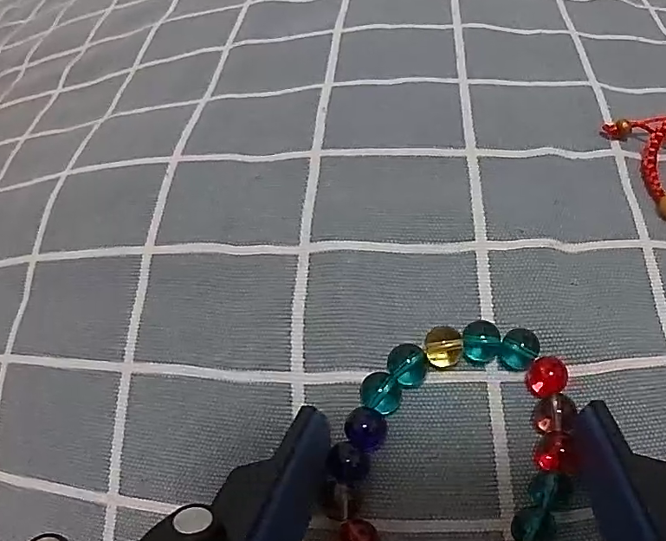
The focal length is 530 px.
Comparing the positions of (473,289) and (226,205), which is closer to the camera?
(473,289)

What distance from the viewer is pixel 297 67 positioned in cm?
19.8

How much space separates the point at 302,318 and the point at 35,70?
9.49 inches

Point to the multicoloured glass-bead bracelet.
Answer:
[455,459]

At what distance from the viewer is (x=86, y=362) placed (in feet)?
0.464

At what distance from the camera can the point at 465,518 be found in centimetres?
10.5

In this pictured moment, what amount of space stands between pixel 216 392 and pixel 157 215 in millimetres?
66

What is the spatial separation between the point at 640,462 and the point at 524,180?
0.096 meters

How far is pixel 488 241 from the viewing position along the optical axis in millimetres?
142

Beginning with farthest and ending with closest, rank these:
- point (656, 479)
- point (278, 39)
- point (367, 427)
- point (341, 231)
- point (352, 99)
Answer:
point (278, 39)
point (352, 99)
point (341, 231)
point (367, 427)
point (656, 479)

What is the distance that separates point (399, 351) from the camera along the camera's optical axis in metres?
0.127

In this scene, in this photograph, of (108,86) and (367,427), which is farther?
(108,86)

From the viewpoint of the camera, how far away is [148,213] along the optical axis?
0.167 meters

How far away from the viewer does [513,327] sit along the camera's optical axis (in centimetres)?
12.7

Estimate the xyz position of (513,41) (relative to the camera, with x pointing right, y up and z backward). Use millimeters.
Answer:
(68, 93, -191)

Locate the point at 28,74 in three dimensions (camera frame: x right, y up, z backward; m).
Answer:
(-0.181, 0.110, -0.256)

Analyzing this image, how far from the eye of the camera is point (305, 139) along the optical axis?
0.174 m

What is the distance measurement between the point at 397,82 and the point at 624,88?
3.36 inches
